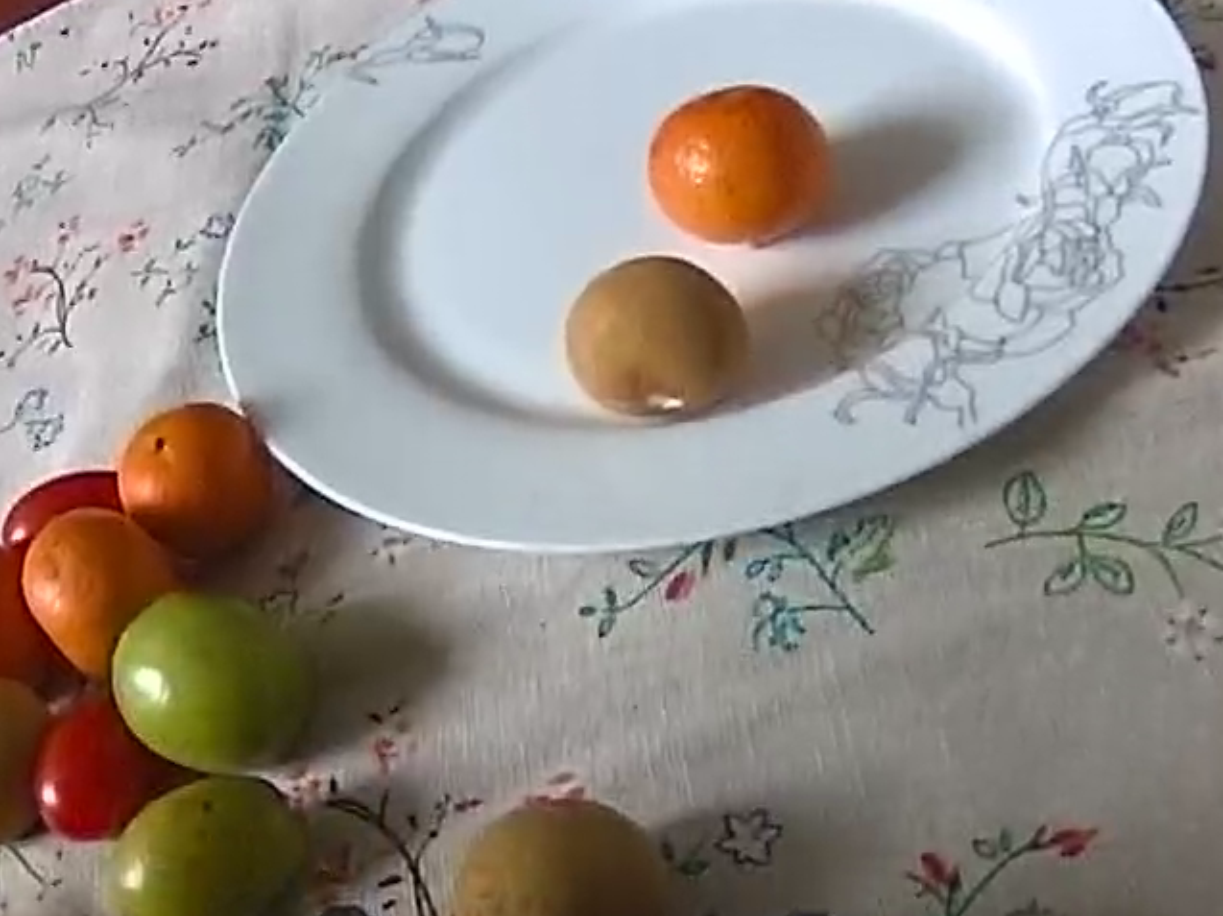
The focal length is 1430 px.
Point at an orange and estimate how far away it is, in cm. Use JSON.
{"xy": [738, 162], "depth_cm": 24.7}
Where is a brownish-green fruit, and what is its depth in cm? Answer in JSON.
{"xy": [557, 890], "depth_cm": 18.0}
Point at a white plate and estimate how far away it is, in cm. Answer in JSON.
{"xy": [1005, 91], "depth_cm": 27.1}
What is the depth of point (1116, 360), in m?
0.225
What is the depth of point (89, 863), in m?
0.237
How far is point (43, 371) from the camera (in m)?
0.334
